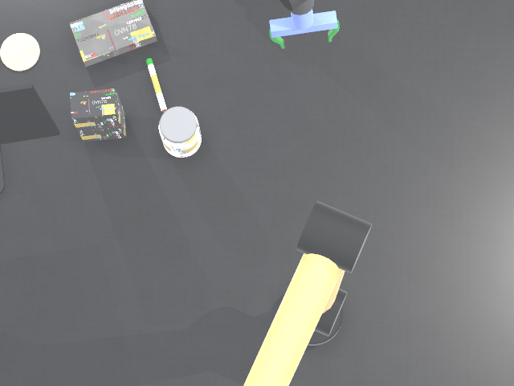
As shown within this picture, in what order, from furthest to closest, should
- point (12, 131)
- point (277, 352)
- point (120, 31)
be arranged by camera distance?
point (120, 31) → point (12, 131) → point (277, 352)

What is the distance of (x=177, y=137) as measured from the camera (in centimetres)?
281.9

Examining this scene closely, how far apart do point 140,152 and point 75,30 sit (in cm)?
31.4

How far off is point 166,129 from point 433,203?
23.91 inches

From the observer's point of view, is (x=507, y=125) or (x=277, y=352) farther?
(x=507, y=125)

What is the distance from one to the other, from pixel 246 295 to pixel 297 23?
63.0 cm

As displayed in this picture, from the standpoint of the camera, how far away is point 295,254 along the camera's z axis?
287.7 cm

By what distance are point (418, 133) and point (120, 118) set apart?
0.664 m

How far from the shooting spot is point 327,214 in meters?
2.348

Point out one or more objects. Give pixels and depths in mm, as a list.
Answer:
- coaster (20, 51): 2998 mm
- jar (180, 132): 2822 mm

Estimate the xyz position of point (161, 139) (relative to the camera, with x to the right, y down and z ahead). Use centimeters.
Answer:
(-20.8, -11.7, 287.8)

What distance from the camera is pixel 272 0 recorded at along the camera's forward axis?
118.87 inches

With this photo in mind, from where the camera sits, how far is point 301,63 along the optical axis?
2.981m

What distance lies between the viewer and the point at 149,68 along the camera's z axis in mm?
2973

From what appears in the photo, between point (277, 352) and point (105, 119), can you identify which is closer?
point (277, 352)

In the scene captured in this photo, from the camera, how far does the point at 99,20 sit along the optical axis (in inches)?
117.25

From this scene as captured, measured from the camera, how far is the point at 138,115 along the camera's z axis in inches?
116.55

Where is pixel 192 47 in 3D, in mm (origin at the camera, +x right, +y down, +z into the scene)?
(-147, -332, 2997)
